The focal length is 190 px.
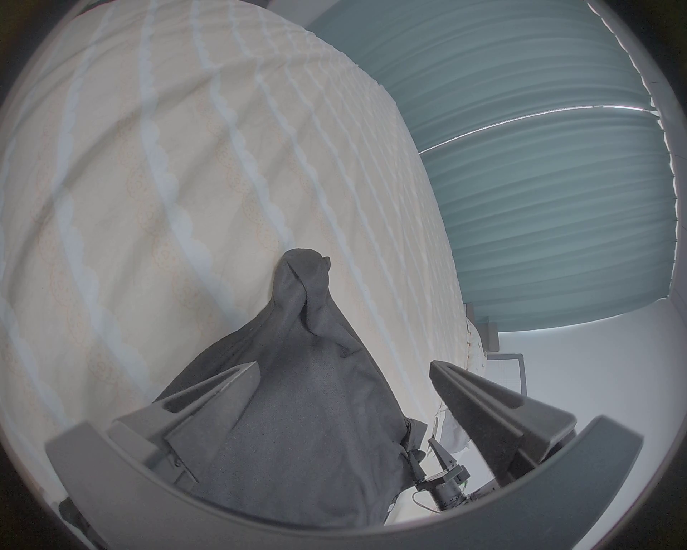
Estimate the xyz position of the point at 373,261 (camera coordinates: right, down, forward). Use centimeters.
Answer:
(4.7, -2.1, 28.4)

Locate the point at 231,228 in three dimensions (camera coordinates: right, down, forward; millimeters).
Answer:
(-87, -36, 129)

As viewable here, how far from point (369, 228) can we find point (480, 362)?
1.363m

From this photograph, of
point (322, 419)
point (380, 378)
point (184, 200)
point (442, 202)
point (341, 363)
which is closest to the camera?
point (184, 200)

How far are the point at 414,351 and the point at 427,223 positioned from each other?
46.3 centimetres

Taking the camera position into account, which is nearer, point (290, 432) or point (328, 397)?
point (290, 432)

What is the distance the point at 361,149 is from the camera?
32.1cm

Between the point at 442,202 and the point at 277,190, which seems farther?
the point at 442,202

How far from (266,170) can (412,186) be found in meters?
0.543

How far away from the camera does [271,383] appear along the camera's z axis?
0.420 ft

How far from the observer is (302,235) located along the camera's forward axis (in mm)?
183

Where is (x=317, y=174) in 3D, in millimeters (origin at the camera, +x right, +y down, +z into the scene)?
(-32, -126, 213)

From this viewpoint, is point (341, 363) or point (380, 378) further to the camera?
point (380, 378)

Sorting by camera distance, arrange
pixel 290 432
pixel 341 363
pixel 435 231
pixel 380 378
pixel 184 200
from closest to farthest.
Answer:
pixel 184 200 → pixel 290 432 → pixel 341 363 → pixel 380 378 → pixel 435 231

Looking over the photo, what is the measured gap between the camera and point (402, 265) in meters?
0.370

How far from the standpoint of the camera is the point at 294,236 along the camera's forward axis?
0.576 feet

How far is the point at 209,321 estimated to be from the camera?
108mm

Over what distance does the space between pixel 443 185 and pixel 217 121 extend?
4.729ft

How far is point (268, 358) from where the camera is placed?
5.01 inches

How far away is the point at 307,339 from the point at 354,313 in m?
0.079

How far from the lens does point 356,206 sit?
27.0 cm

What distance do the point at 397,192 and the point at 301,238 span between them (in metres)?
0.345

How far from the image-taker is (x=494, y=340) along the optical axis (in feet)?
4.320
